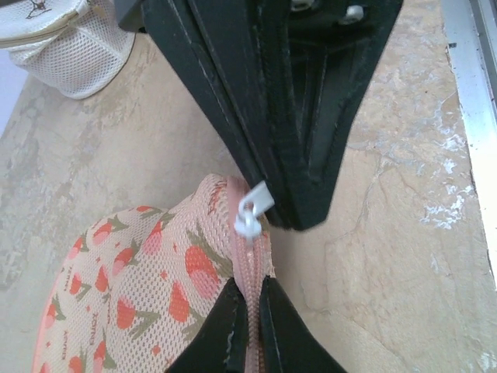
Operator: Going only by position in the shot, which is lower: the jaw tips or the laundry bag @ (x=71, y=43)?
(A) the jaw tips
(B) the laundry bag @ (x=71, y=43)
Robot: A
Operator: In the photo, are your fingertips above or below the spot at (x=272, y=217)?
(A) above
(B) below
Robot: B
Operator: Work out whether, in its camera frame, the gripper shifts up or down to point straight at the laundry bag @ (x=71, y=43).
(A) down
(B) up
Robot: B
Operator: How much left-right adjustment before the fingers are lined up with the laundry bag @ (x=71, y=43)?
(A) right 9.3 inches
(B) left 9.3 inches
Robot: B
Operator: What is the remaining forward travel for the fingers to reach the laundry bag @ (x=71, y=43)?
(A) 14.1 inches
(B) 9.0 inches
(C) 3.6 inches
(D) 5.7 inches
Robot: A
